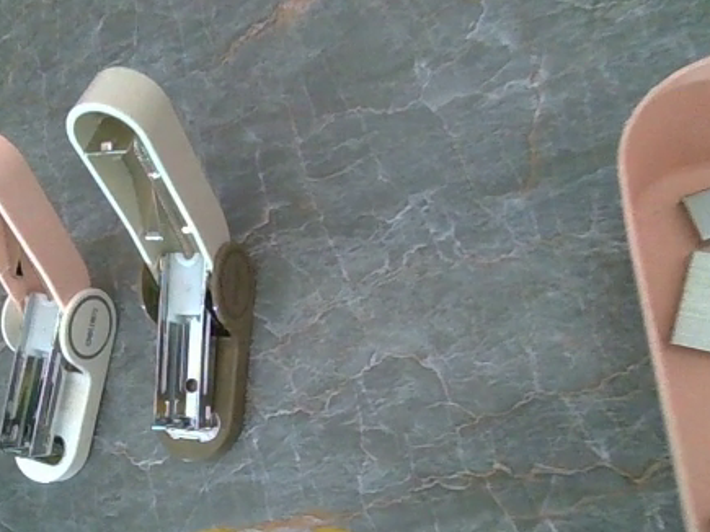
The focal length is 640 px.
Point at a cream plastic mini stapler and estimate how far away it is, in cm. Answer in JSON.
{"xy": [128, 137], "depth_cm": 15.5}
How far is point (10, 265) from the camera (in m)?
0.200
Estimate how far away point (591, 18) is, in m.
0.179
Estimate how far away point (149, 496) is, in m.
0.205
